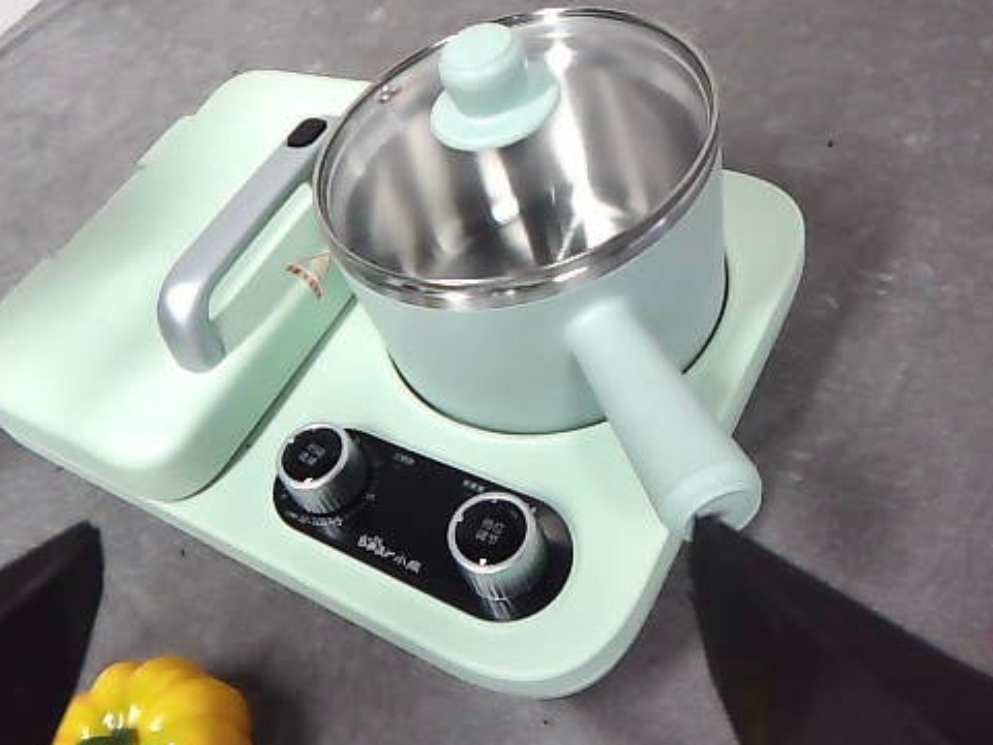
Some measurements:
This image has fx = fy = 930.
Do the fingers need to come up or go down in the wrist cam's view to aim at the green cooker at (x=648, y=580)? down
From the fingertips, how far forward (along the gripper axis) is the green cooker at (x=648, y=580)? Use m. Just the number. 0.166
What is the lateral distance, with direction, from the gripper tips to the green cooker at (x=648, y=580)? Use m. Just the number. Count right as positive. 0.087
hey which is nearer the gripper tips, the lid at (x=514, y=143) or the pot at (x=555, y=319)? pot
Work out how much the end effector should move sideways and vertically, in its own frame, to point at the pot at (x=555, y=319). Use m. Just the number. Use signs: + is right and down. 0.054, 0.041
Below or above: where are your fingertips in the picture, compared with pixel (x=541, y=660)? above
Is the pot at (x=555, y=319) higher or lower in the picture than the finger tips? higher
